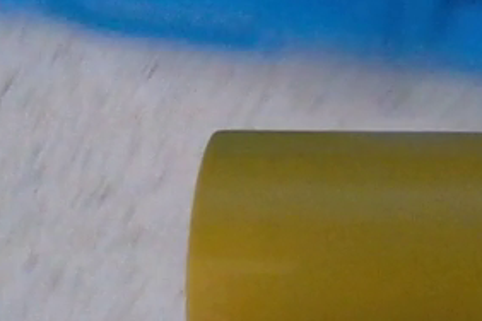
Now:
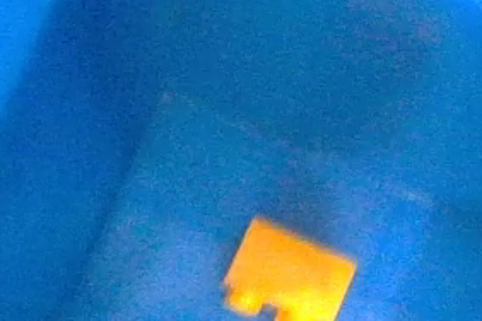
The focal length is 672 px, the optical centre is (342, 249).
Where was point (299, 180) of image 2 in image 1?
out of view
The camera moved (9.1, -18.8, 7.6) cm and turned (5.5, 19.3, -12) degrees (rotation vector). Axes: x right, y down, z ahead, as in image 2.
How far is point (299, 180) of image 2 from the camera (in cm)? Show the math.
In image 1: out of view, so can't triangulate
Depth by eye ~ 21.5 cm
